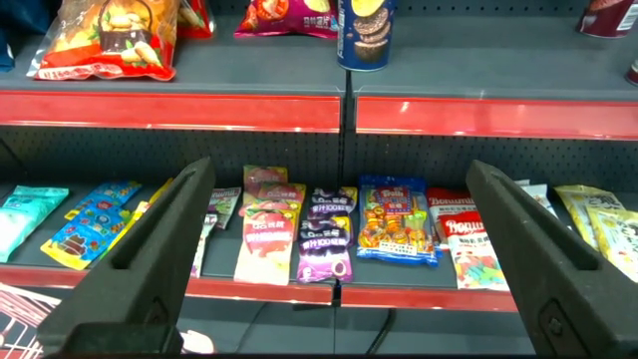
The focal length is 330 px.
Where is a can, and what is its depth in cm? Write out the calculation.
Position in the image: (366, 15)
Edge pixels: (338, 34), (390, 36)
Size in the image = sqrt((390 - 338)^2 + (36 - 34)^2) = 52 px
Actual size: about 6.2 cm
Depth = focal length * actual size / size in the image = 330 * 6.2 / 52 = 39.3 cm
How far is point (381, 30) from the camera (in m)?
0.38
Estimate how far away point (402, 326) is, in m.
0.98
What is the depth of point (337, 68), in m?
0.42
